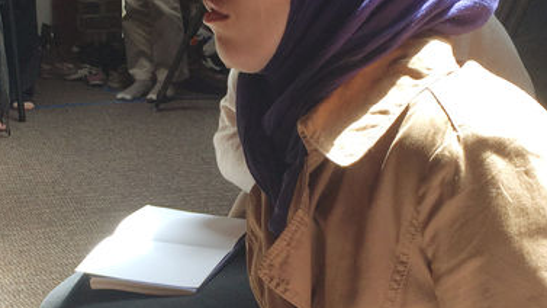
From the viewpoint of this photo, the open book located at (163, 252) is 8ft away.
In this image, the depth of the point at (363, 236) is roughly 6ft.
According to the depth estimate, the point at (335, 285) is 6ft from the camera.
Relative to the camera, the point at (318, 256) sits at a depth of 6ft.
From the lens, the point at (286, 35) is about 6ft away.
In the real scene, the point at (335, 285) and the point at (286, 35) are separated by 1ft, point to point.
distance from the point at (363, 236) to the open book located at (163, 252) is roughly 3ft
